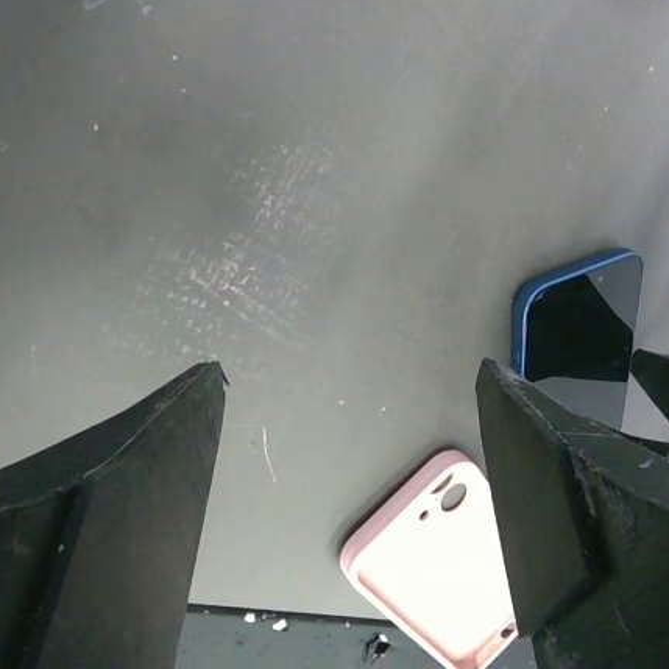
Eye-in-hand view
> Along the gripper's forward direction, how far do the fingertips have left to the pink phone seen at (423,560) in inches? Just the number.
0.4
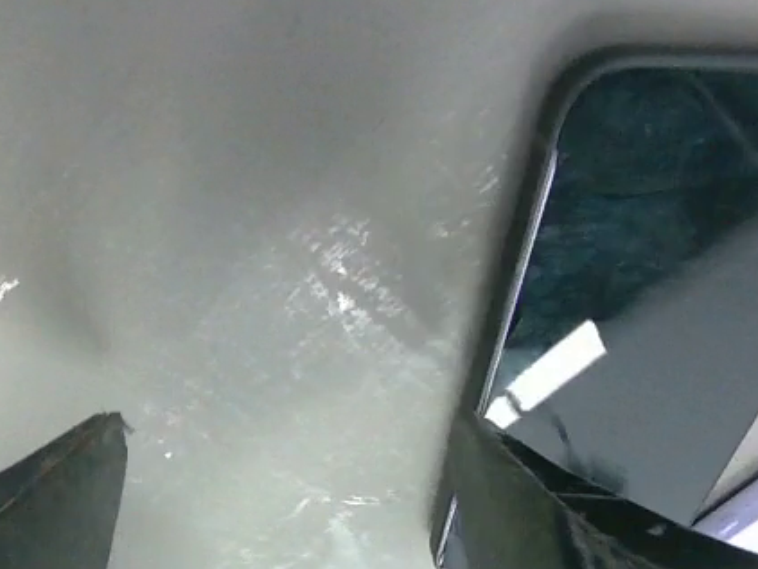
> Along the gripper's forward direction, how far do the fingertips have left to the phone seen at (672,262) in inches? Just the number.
1.1
